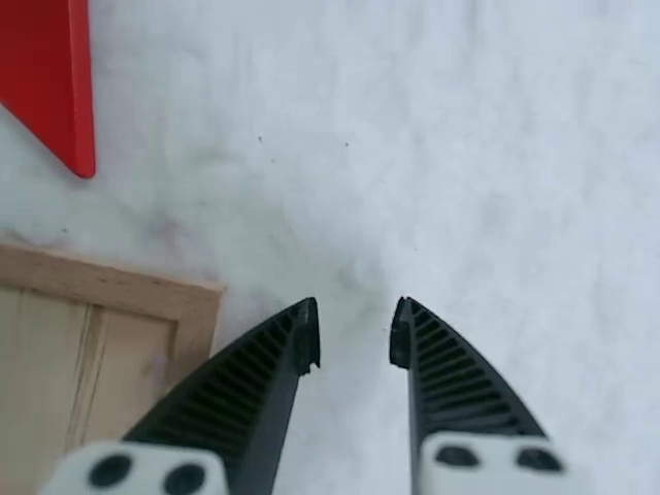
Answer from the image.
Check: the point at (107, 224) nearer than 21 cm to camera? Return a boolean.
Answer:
true
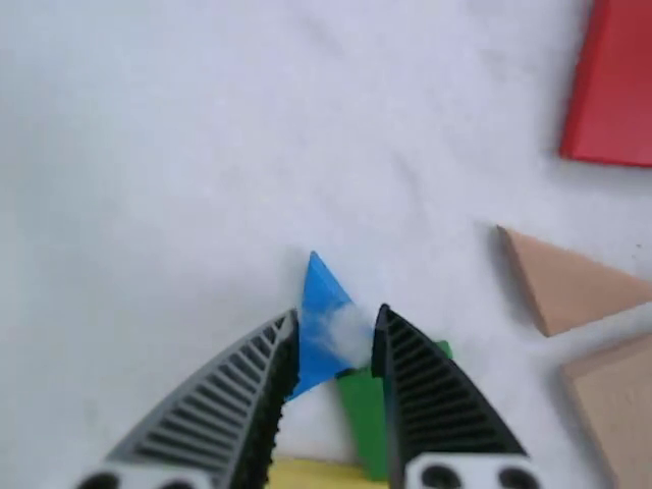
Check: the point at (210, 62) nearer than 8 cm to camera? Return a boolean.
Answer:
false
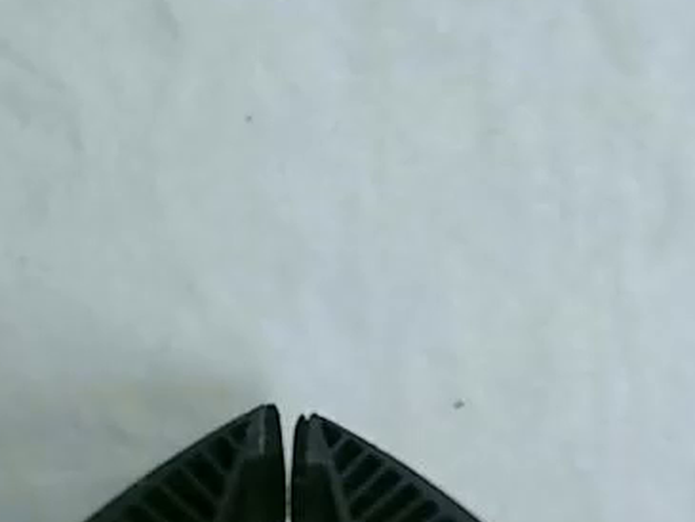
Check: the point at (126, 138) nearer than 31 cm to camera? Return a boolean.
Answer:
true
